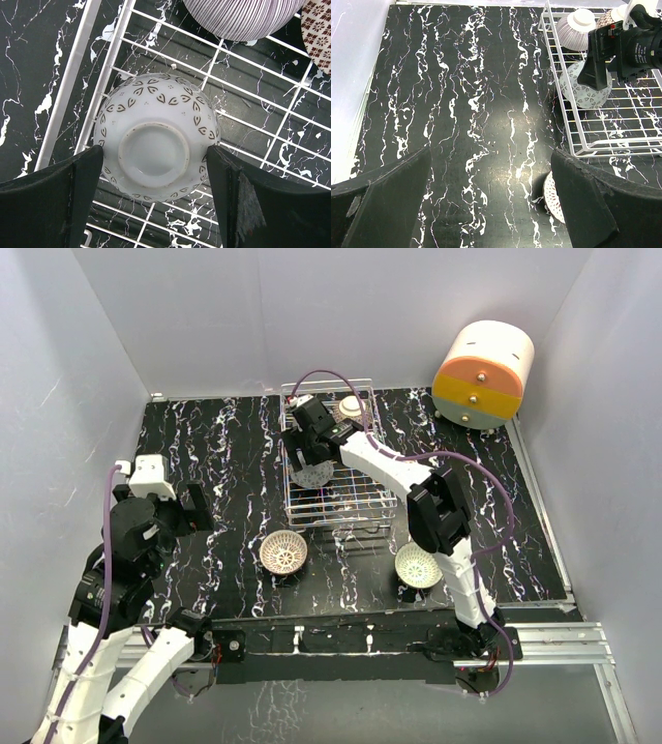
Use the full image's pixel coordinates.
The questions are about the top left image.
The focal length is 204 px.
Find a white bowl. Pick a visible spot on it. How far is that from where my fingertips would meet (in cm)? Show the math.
Where the fingertips would meet: pixel (154, 148), depth ≈ 14.9 cm
White bowl: pixel (155, 134), depth ≈ 13.1 cm
Ahead = object depth − fingertip depth = 13.1 − 14.9 = -1.8 cm
Right of the fingertips ≈ 0.1 cm
Down from the fingertips ≈ -1.1 cm
Total distance = √(ahead² + right² + down²) = √((-1.8)² + 0.1² + (-1.1)²) = 2.1 cm
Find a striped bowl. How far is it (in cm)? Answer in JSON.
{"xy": [243, 15], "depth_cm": 15.4}
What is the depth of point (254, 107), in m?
0.23
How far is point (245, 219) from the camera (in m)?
0.08
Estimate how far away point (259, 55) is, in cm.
22.5
